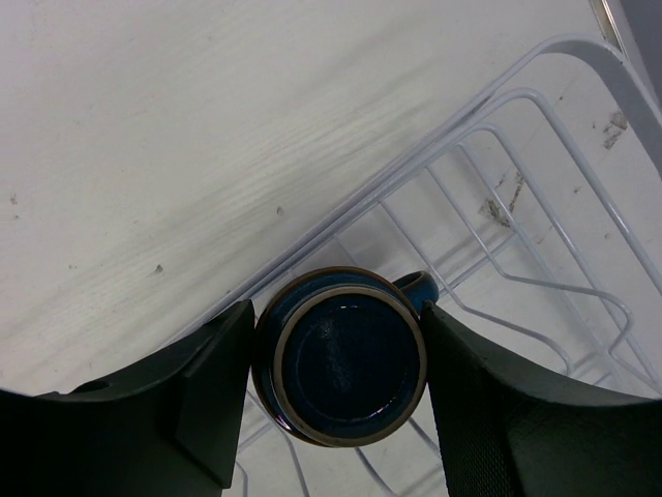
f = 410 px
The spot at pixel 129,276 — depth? 22.8 centimetres
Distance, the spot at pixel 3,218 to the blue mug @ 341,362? 21.1 centimetres
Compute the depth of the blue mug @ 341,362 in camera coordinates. 12.9 centimetres
